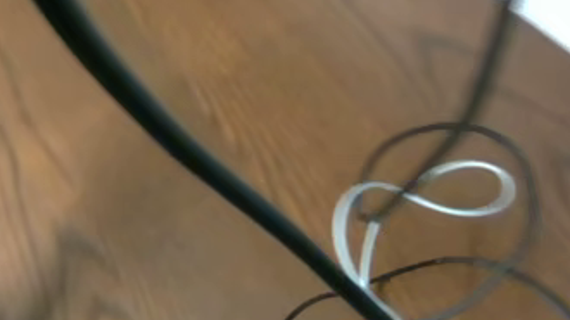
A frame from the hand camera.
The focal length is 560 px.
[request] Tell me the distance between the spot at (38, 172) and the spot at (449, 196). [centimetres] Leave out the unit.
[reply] 47
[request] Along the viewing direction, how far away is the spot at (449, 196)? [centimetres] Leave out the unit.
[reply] 59
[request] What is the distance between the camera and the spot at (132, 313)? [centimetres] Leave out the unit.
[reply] 55
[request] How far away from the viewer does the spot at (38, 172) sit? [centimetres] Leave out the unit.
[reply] 66
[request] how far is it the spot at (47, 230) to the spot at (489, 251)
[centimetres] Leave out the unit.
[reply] 47
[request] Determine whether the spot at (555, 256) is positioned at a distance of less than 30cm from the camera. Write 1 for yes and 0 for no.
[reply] 0
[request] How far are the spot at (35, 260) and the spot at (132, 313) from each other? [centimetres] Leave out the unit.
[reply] 14
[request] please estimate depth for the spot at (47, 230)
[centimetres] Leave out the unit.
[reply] 61
